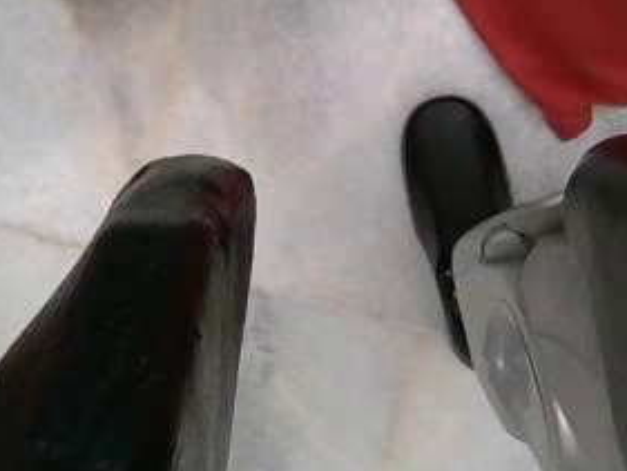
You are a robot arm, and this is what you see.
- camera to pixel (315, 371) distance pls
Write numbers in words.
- Sixty-eight centimetres
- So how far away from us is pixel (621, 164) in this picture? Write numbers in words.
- Nine centimetres
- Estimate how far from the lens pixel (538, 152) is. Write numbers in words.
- Sixty-three centimetres
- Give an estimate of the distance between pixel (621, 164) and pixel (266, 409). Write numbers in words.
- Sixty-one centimetres
